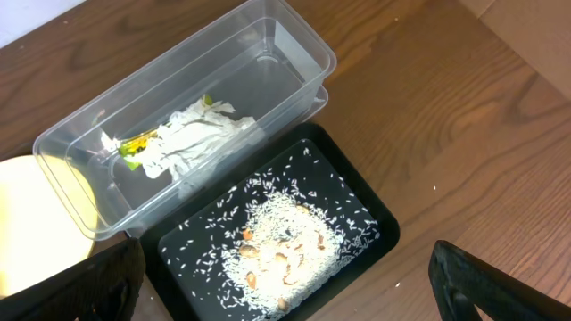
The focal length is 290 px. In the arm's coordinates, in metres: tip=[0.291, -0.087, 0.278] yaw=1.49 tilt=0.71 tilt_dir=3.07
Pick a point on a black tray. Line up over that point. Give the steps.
Black tray: at (334, 175)
Going straight down, the gripper lands at: (283, 249)
Error right in the picture: about 0.068 m
Error up in the picture: about 0.099 m
Picture right, in the arm's axes = (cos(yaw), sin(yaw)) = (cos(1.49), sin(1.49)) = (0.081, 0.997)
Picture up, in the arm's axes = (-sin(yaw), cos(yaw)) = (-0.997, 0.081)
Move = error right * picture right + error up * picture up = 0.068 * (0.081, 0.997) + 0.099 * (-0.997, 0.081) = (-0.093, 0.076) m
Goal = tip + move = (0.291, -0.087) + (-0.093, 0.076) = (0.198, -0.011) m
Length of the move = sqrt((-0.093)^2 + 0.076^2) = 0.120 m
Lined up already (within 0.02 m)? 0.120 >= 0.02, so no
